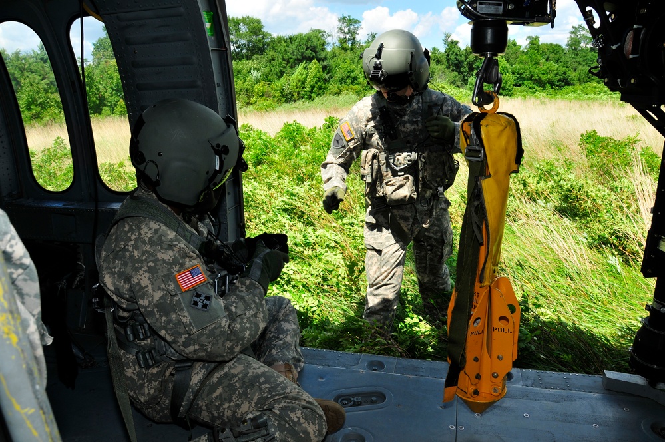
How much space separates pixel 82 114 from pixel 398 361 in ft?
8.69

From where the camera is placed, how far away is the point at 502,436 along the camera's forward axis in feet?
8.04

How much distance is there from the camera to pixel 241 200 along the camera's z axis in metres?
3.44

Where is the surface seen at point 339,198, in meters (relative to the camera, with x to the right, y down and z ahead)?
(0.05, -0.16, 3.67)

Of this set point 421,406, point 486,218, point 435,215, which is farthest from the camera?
point 435,215

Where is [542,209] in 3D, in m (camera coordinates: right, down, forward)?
(2.28, -0.13, 5.77)

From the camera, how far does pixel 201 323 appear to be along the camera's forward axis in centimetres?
206

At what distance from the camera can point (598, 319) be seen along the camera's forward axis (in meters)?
3.95

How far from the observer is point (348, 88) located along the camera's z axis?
20.0 m

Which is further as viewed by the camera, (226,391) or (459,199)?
(459,199)

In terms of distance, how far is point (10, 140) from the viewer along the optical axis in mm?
3805

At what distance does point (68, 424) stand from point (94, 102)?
2.38 m

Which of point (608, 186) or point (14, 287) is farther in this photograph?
point (608, 186)

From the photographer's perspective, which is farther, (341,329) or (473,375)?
(341,329)

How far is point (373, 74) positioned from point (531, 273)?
2.30m

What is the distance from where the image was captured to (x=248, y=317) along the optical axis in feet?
7.30

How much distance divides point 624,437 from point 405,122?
230 centimetres

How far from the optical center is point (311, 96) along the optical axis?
2158 centimetres

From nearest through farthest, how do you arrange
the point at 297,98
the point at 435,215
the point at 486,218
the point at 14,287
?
the point at 14,287 → the point at 486,218 → the point at 435,215 → the point at 297,98

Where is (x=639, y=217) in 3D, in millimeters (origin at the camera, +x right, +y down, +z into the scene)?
(3051, -36, 5293)

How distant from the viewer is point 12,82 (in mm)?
3656

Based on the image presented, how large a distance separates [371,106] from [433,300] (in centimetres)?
159

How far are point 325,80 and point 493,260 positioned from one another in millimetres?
21884
